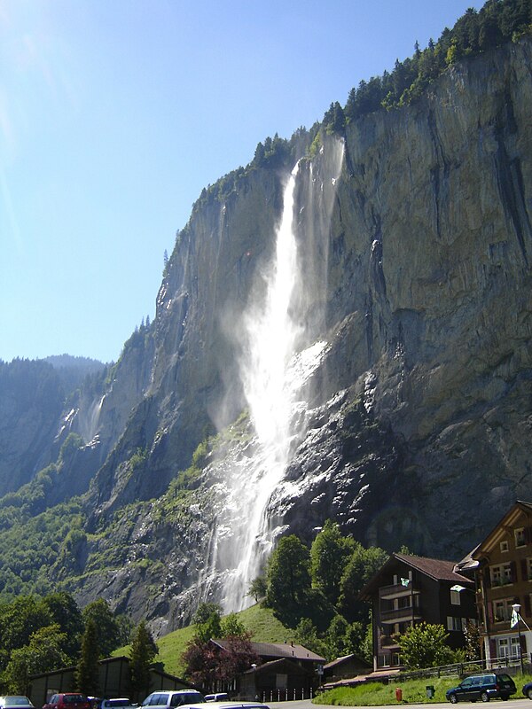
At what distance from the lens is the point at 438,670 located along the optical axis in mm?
46312

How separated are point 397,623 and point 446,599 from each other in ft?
17.2

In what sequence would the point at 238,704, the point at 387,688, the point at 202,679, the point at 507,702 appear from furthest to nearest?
1. the point at 202,679
2. the point at 387,688
3. the point at 507,702
4. the point at 238,704

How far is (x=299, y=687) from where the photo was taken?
235 ft

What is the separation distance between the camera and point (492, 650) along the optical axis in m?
57.8

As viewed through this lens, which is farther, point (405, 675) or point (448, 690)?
point (405, 675)

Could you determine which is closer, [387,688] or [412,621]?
[387,688]

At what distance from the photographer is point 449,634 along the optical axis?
62.7 m

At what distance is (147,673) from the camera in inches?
2453

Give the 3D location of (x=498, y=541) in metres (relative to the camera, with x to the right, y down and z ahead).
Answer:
(17.07, 13.69, 59.44)

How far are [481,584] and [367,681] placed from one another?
11.1 m

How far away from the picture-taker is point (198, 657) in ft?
238

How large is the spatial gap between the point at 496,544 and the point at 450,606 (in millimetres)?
10379

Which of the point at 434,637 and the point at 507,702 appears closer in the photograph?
the point at 507,702

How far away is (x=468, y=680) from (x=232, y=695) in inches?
1431

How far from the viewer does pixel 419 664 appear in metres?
53.9

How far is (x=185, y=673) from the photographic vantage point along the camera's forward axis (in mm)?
77250

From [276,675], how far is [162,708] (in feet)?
127

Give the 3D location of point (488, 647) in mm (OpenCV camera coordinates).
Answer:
(15928, 20932, 57875)

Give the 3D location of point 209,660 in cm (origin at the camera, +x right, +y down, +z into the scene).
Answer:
(-499, 2717, 7188)

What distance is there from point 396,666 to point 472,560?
1234 centimetres

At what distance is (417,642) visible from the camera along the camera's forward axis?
54.8 metres

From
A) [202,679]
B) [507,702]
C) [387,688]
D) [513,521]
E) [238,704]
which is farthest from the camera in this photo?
[202,679]
